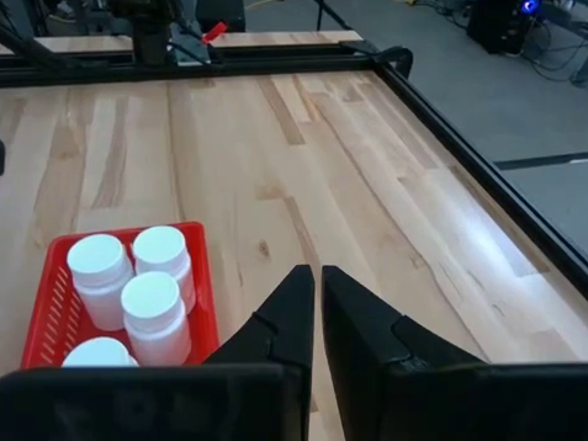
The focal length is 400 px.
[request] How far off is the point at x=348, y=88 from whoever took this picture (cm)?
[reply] Approximately 64.6 cm.
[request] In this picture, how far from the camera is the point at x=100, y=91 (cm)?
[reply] It's roughly 57.4 cm from the lens.
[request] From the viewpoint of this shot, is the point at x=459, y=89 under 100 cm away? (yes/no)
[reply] no
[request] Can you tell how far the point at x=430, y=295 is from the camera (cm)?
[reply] The depth is 36.2 cm.
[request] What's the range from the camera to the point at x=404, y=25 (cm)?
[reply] Approximately 350.7 cm.
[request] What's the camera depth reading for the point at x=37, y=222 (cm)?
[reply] 38.3 cm.
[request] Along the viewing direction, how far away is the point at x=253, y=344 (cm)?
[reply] 6.4 cm, roughly.
